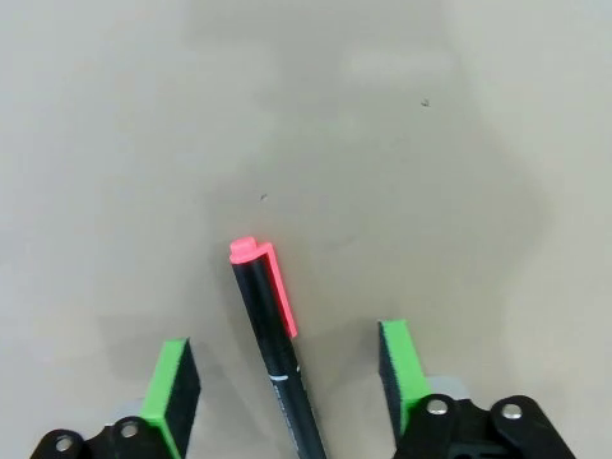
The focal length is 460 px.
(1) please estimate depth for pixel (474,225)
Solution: 145 mm.
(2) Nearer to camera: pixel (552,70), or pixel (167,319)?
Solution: Pixel (552,70).
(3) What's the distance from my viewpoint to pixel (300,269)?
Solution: 152 mm.
